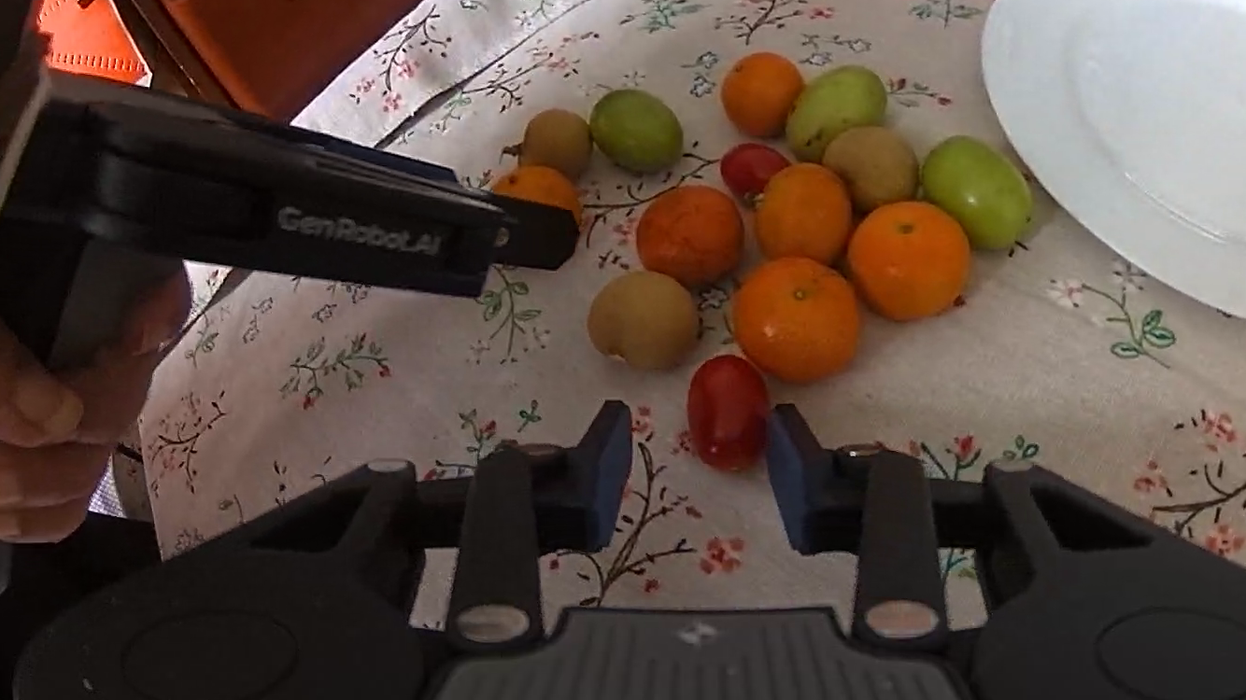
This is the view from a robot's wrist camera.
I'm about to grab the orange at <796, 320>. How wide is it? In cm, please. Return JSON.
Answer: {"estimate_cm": 3.2}
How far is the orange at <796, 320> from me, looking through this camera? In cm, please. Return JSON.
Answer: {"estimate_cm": 16.8}
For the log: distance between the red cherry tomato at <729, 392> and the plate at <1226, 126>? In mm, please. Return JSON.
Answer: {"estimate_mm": 196}
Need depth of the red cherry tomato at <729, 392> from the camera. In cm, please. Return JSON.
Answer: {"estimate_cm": 16.8}
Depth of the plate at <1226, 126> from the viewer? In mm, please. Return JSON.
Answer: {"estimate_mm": 189}
